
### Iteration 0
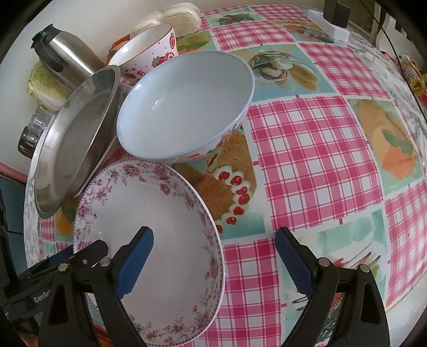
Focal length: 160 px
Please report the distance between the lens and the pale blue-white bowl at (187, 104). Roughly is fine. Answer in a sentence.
It's 5 in away.
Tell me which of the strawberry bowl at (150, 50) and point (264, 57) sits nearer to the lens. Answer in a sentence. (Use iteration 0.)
I'd say the strawberry bowl at (150, 50).

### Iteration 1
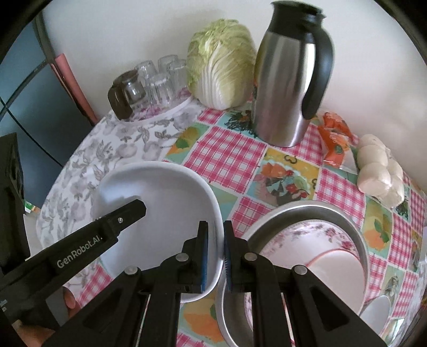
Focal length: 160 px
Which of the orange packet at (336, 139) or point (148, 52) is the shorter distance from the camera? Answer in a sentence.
The orange packet at (336, 139) is closer to the camera.
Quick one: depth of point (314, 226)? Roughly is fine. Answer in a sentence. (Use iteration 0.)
Its depth is about 4 in.
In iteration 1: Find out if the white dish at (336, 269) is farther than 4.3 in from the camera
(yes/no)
Yes.
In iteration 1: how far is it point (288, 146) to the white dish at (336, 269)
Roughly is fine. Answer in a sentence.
I get 10 in.
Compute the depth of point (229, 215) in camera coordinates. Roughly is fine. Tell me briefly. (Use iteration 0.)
Close to 5 in.
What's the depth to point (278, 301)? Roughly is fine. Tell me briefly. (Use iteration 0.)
4 in.
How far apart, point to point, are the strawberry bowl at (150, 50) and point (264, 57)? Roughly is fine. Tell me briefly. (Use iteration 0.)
roughly 6 in
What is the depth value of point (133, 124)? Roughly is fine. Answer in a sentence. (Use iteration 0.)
The camera is 5 in from point (133, 124).
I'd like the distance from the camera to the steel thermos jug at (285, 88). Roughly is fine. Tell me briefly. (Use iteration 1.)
8 in or so.
